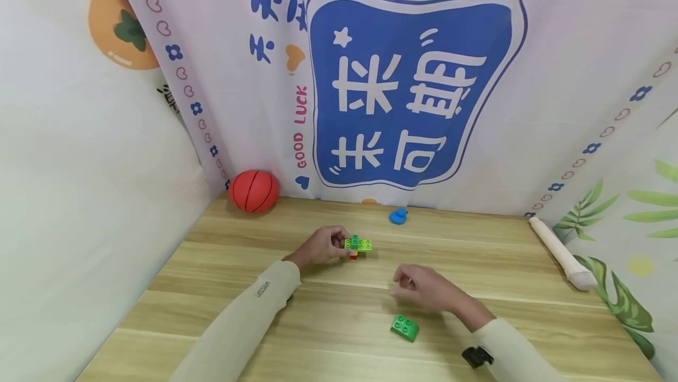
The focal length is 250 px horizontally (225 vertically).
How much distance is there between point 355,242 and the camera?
0.59 m

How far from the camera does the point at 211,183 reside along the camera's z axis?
0.73m

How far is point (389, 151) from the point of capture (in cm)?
64.5

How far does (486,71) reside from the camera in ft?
1.62

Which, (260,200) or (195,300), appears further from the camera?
(260,200)

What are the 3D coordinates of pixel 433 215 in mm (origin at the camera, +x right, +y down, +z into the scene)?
(260, 79, 764)

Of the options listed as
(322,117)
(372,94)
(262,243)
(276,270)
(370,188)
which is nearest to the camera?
(276,270)

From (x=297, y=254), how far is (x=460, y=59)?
1.704ft

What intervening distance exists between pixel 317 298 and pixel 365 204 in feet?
1.18

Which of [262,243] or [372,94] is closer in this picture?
[372,94]

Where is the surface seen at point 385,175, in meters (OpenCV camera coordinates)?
(0.105, -0.050, 0.702)

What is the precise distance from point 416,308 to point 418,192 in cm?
35.3

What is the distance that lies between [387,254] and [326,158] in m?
0.31

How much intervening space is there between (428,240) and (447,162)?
23.5cm

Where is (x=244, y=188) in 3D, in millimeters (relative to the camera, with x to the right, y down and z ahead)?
(-261, -8, 646)

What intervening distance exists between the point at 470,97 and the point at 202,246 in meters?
0.73

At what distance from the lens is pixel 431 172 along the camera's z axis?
2.278 ft

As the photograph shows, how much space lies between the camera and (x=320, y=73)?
0.49m

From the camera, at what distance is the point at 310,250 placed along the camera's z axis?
0.53m

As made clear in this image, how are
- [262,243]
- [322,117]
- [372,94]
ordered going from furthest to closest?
[262,243], [322,117], [372,94]

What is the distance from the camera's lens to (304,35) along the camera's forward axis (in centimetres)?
48.9

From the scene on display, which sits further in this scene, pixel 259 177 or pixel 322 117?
pixel 259 177

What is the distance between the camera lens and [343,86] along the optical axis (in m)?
0.50
